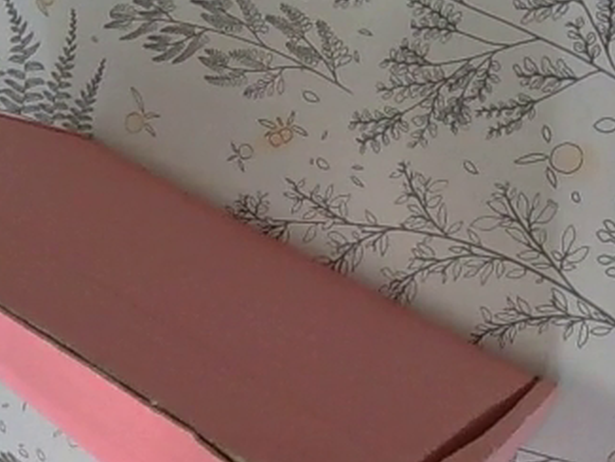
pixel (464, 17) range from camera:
0.238 metres
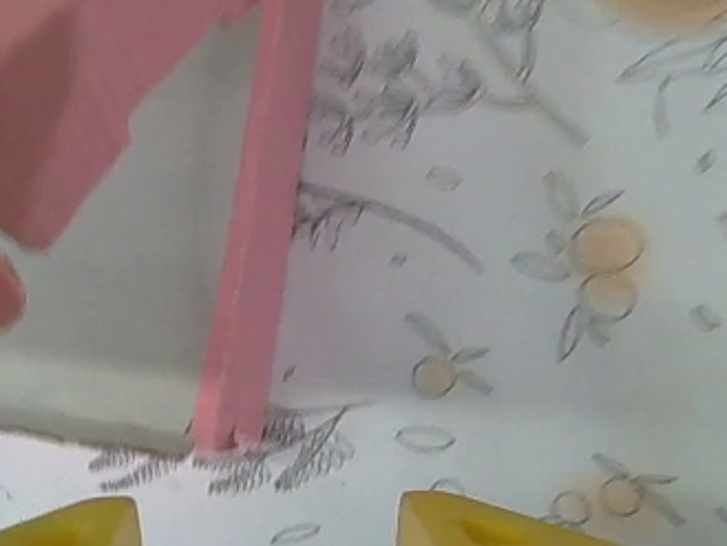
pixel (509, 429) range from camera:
0.174 metres
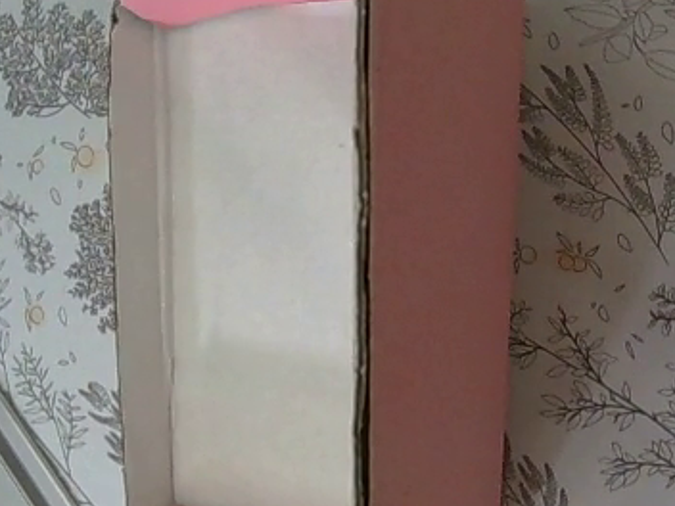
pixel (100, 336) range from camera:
0.313 metres
